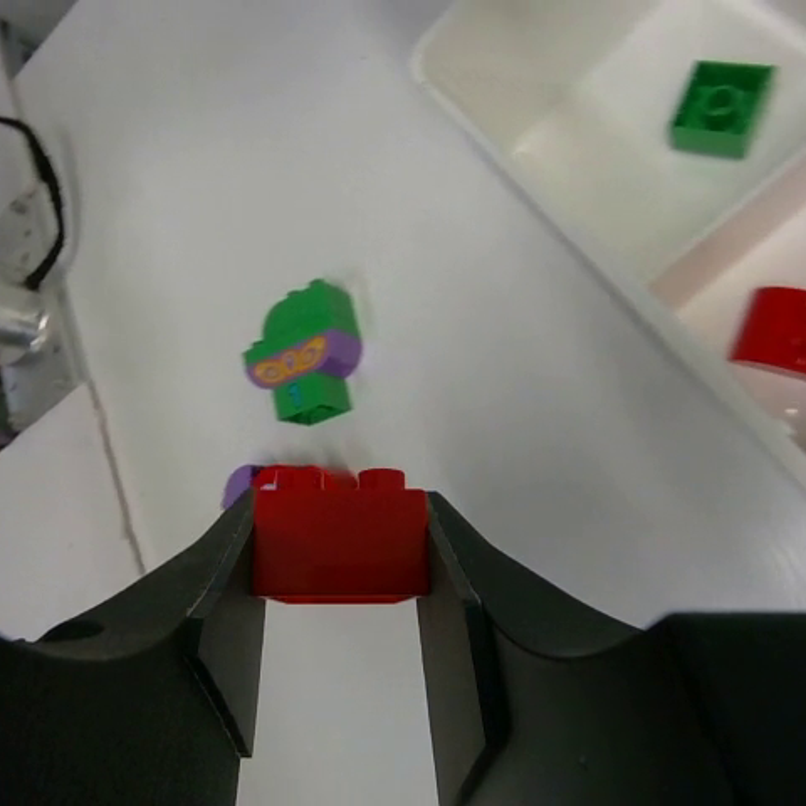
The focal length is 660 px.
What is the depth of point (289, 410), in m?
0.368
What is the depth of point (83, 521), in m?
0.487
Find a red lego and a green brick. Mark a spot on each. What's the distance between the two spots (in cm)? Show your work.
Red lego: at (338, 536), depth: about 11.8 cm
Green brick: at (722, 104), depth: about 28.9 cm
Difference in the image plane: about 22.9 cm
Depth difference = 28.9 - 11.8 = 17.1 cm
Straight-line distance = sqrt(difference in the image plane^2 + depth difference^2) = sqrt(22.9^2 + 17.1^2) = 28.6 cm
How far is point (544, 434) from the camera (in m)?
0.324
